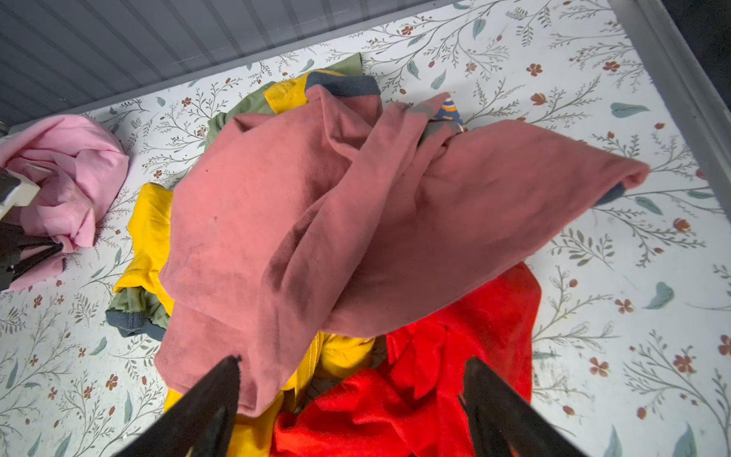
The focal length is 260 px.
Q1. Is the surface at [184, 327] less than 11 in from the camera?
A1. Yes.

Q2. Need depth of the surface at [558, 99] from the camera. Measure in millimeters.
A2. 298 mm.

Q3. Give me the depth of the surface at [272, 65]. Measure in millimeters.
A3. 399 mm.

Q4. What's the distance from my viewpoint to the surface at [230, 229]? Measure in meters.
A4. 0.190 m.

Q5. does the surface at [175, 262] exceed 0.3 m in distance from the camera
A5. No.

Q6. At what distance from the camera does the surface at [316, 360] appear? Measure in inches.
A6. 9.5 in.

